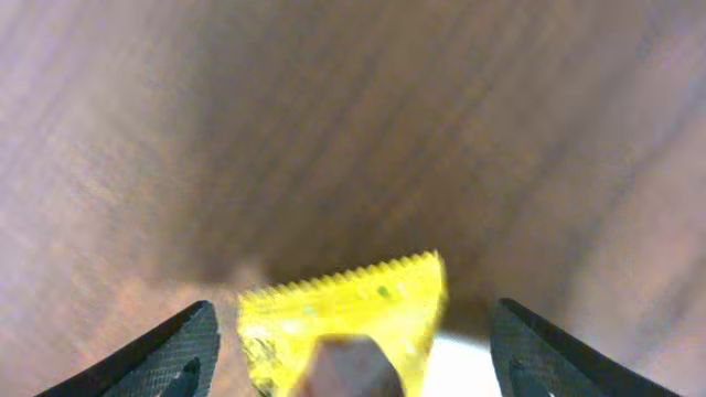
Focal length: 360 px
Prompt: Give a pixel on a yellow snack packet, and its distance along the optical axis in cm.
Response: x=364, y=292, 9.2 cm

